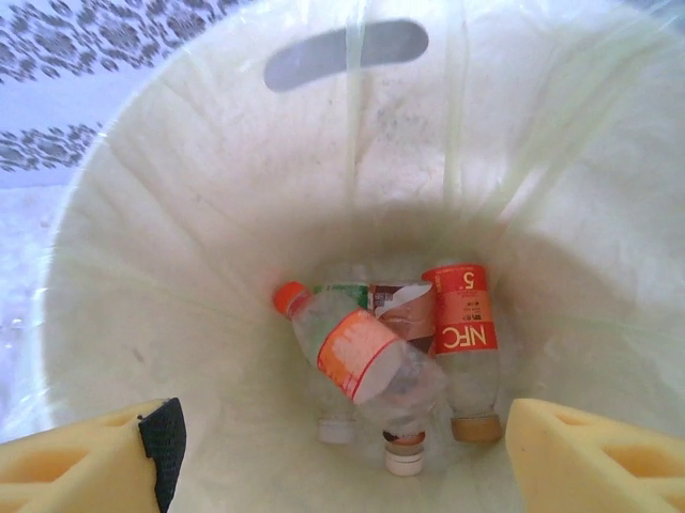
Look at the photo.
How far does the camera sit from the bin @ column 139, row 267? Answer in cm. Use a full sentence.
From the lens, the bin @ column 139, row 267 is about 20 cm away.
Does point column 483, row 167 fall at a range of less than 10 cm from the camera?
No.
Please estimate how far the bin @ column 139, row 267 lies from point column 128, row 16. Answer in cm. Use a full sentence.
In the real scene, the bin @ column 139, row 267 and point column 128, row 16 are separated by 24 cm, point to point.
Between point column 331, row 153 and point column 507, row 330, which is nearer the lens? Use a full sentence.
Of point column 507, row 330 and point column 331, row 153, the lower depth value goes to point column 331, row 153.
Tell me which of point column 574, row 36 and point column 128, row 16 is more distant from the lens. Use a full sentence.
Seen from the camera, of point column 574, row 36 and point column 128, row 16 the further one is point column 128, row 16.
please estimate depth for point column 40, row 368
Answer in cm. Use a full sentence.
From the lens, point column 40, row 368 is about 14 cm away.
